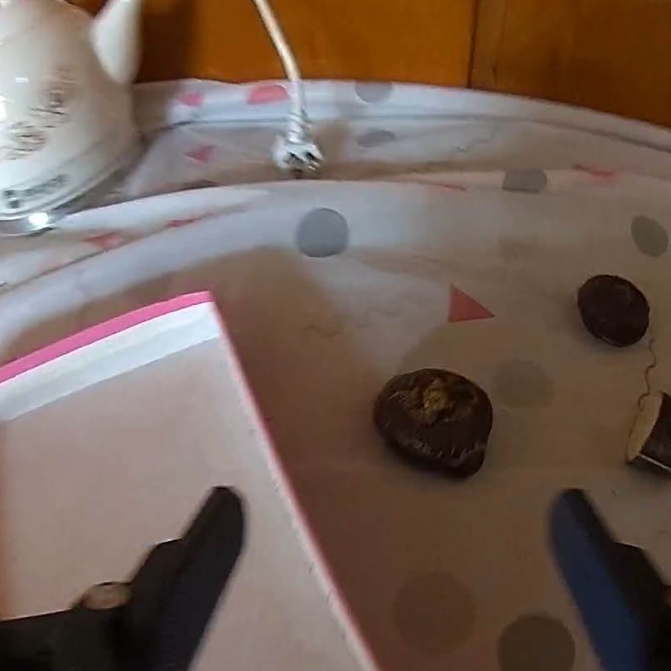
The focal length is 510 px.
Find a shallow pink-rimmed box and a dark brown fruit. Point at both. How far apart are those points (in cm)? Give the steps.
Shallow pink-rimmed box: at (68, 442), depth ~ 20.1 cm
Dark brown fruit: at (433, 419), depth ~ 20.0 cm
Gap in the image plane ~ 16.9 cm
Depth gap = 20.1 - 20.0 = 0.1 cm
Distance = sqrt(gap in the image plane**2 + depth gap**2) = sqrt(16.9**2 + 0.1**2) = 16.9 cm
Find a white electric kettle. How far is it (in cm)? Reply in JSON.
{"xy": [35, 94], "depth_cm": 24.2}
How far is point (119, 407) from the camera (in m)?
0.214
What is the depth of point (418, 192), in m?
0.292
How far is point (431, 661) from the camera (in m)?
0.159
